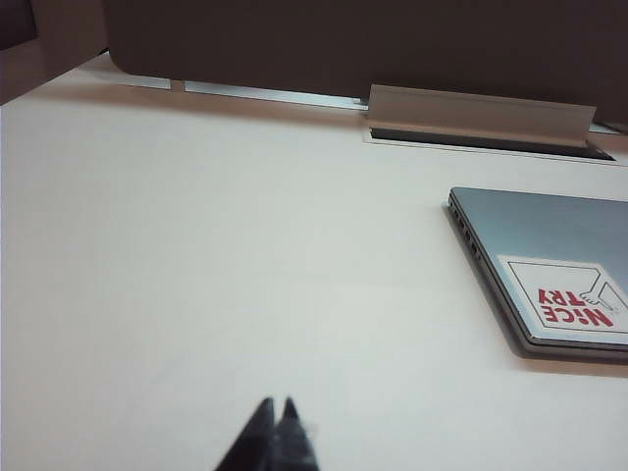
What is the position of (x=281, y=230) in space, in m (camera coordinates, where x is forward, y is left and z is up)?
(0.419, 0.039, 0.006)

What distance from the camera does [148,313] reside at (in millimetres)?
312

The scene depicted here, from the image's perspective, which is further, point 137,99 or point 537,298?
point 137,99

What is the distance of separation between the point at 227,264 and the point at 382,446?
0.621 feet

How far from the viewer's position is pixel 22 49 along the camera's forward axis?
1109mm

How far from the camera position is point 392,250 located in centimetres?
40.8

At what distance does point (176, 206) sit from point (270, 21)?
0.390 m

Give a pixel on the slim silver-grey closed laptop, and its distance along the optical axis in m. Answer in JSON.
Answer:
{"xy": [549, 266], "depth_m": 0.375}

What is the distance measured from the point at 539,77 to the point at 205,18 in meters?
0.533

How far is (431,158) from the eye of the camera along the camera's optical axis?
0.612 meters

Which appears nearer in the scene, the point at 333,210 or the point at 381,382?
the point at 381,382

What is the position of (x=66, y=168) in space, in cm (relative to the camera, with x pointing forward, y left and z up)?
(48.2, 27.6, 7.4)

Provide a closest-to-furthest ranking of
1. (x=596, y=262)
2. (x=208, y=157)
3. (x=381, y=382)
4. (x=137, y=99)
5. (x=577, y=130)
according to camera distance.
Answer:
(x=381, y=382)
(x=596, y=262)
(x=208, y=157)
(x=137, y=99)
(x=577, y=130)

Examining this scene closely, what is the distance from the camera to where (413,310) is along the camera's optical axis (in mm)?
342

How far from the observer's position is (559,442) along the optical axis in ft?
0.846

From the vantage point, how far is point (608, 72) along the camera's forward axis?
0.712m

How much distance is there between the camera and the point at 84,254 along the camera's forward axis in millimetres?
360

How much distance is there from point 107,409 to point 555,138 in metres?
0.750
